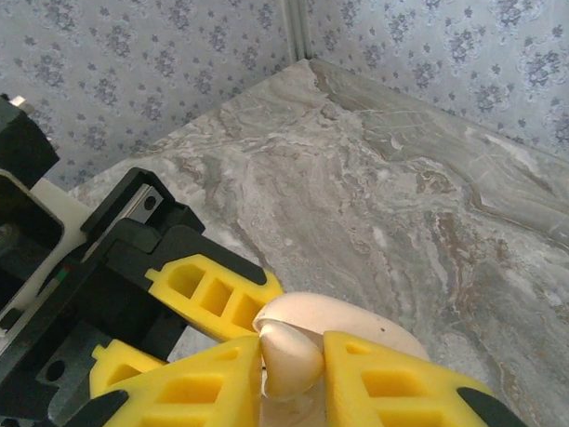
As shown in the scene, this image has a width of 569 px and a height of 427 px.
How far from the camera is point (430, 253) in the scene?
0.423 metres

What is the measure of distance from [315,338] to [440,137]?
20.84 inches

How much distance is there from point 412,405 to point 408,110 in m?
0.613

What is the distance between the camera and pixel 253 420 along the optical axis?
0.256ft

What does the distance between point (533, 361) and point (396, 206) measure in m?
0.222

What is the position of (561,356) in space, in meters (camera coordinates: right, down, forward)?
(0.256, 0.133, 0.330)

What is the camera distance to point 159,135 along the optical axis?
722mm

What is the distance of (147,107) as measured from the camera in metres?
0.676

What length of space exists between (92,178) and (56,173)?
71 millimetres

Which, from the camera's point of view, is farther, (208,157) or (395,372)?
(208,157)

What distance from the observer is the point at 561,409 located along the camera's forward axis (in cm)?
30.4

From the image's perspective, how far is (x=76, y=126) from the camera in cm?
61.9

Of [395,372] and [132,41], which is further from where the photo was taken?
[132,41]

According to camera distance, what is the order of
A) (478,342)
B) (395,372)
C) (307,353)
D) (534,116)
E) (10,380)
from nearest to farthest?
(395,372) → (307,353) → (10,380) → (478,342) → (534,116)

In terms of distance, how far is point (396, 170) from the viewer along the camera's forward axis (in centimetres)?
51.8

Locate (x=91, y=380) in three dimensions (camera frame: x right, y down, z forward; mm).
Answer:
(-65, 56, 123)

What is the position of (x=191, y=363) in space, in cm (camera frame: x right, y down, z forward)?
(-1.9, 3.1, 7.5)

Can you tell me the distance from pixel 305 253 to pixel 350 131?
244 mm

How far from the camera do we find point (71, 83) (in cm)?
58.0

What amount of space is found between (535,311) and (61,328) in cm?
40.7

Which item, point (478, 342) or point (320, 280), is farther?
point (320, 280)

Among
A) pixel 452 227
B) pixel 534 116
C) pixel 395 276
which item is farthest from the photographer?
pixel 534 116

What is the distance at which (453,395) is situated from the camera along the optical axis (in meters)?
0.060
